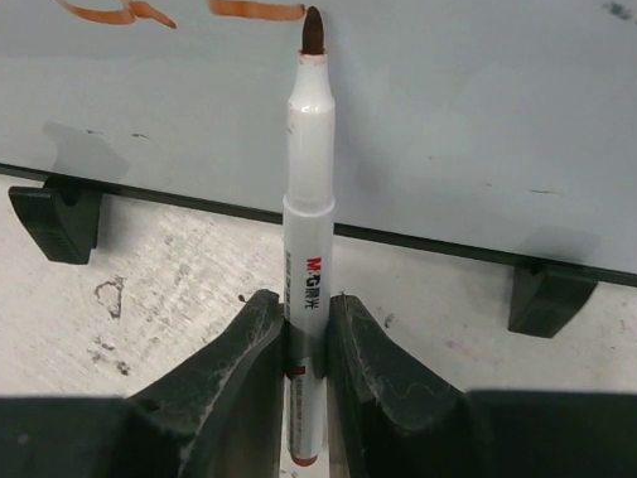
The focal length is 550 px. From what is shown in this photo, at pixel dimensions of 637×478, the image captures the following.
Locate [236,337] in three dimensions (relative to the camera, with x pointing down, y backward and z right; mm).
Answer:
(19, -104, -15)

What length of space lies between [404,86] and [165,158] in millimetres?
68

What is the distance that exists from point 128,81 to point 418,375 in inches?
3.17

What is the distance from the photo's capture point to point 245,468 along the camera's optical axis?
2.47 inches

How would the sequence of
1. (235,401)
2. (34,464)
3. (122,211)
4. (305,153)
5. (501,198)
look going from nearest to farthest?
1. (34,464)
2. (235,401)
3. (305,153)
4. (501,198)
5. (122,211)

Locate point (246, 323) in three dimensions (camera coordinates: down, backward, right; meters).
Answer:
(0.017, -0.112, -0.015)

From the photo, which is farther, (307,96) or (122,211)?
(122,211)

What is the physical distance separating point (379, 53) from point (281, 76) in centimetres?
2.0

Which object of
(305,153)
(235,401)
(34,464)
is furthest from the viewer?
(305,153)

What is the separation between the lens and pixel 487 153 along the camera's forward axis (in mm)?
107

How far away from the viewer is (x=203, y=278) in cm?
18.0

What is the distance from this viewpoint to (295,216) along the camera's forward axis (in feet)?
0.333

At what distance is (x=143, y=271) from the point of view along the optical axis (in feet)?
0.600

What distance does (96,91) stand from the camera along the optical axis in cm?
11.7

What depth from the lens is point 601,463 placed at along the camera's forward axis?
30mm

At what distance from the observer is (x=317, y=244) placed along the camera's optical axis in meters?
0.105

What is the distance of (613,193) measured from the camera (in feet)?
0.363

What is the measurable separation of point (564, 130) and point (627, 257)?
52 millimetres

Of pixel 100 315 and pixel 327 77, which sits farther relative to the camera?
pixel 100 315

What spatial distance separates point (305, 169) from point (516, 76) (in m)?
0.038

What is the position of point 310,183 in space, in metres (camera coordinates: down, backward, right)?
(-0.010, -0.097, -0.001)

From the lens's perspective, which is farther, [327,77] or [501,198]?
[501,198]

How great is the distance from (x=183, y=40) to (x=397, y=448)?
8.0 cm
